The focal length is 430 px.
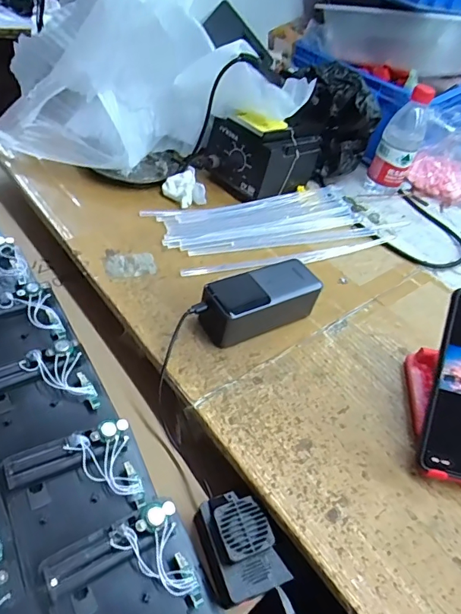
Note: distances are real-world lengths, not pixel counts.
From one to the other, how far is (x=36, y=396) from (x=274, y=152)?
42.8cm

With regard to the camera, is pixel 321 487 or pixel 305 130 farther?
pixel 305 130

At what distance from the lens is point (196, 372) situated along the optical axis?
0.42 m

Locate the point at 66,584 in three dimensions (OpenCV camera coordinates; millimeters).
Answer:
(-118, 200, 313)

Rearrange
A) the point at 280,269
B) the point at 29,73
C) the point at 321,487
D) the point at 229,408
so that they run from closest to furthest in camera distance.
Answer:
the point at 321,487, the point at 229,408, the point at 280,269, the point at 29,73

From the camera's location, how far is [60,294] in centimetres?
52.5

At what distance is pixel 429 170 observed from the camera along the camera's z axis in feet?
2.64

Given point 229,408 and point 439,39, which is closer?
point 229,408

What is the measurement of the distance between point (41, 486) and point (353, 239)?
514 mm

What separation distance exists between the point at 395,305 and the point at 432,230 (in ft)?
0.78

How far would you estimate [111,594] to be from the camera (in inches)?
12.73

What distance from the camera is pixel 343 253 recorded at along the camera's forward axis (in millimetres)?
624

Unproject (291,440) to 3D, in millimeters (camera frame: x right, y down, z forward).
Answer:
(55, 121, 390)

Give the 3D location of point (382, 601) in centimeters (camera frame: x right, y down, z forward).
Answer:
(11.0, 21.3, 31.3)

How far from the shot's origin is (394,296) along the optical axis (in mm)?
565

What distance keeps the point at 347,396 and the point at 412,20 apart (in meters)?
0.68

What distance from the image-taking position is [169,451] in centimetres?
41.6

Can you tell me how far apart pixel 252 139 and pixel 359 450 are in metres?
0.43

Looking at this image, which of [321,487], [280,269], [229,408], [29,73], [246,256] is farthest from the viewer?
[29,73]

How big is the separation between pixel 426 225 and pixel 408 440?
44.2 centimetres

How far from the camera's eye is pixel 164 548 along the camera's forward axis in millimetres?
344

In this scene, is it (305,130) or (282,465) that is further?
(305,130)

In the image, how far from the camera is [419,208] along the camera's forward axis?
77.2 centimetres
